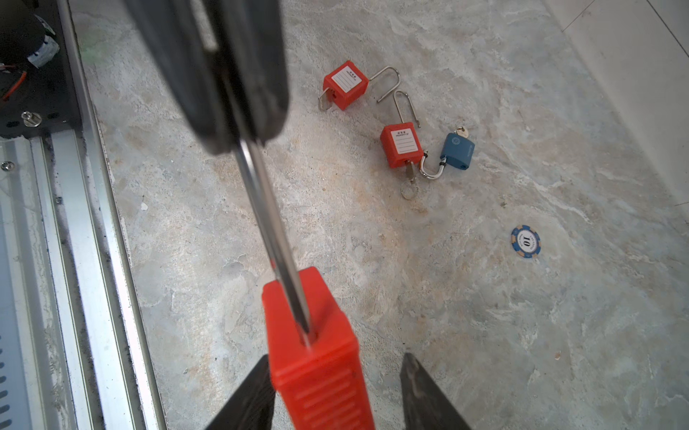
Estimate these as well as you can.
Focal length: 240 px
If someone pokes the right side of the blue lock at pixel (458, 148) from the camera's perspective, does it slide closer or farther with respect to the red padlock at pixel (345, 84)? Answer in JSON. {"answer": "closer"}
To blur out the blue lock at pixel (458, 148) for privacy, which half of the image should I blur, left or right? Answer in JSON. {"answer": "right"}
